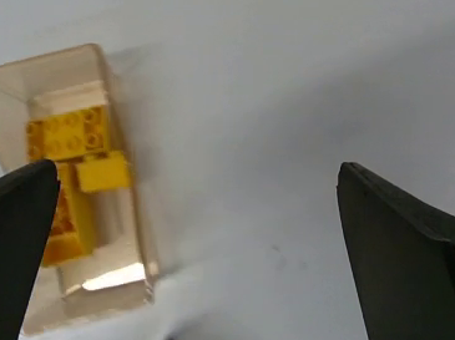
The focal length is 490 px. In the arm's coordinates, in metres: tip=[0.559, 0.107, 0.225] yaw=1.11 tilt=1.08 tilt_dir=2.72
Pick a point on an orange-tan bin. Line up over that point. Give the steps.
Orange-tan bin: at (10, 96)
Where the gripper would land: (225, 198)
Gap right in the picture: about -0.159 m
Gap up in the picture: about 0.073 m
Picture right, in the arm's axes = (cos(yaw), sin(yaw)) = (cos(1.11), sin(1.11)) = (0.445, 0.896)
Picture up, in the arm's axes = (-sin(yaw), cos(yaw)) = (-0.896, 0.445)
Move = gap right * picture right + gap up * picture up = -0.159 * (0.445, 0.896) + 0.073 * (-0.896, 0.445) = (-0.136, -0.110) m
Goal = tip + move = (0.559, 0.107) + (-0.136, -0.110) = (0.423, -0.003) m
Length of the move = sqrt((-0.136)^2 + (-0.110)^2) = 0.175 m
Lined up before moving (within 0.02 m)? 0.175 >= 0.02, so no
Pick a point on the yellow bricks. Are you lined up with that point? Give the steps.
Yellow bricks: at (69, 133)
Where the gripper would land: (225, 198)
Gap right in the picture: about -0.105 m
Gap up in the picture: about 0.042 m
Picture right, in the arm's axes = (cos(yaw), sin(yaw)) = (cos(1.11), sin(1.11)) = (0.445, 0.896)
Picture up, in the arm's axes = (-sin(yaw), cos(yaw)) = (-0.896, 0.445)
Move = gap right * picture right + gap up * picture up = -0.105 * (0.445, 0.896) + 0.042 * (-0.896, 0.445) = (-0.084, -0.075) m
Goal = tip + move = (0.559, 0.107) + (-0.084, -0.075) = (0.475, 0.032) m
Length of the move = sqrt((-0.084)^2 + (-0.075)^2) = 0.113 m
Lined up (within 0.02 m)? 0.113 >= 0.02, so no
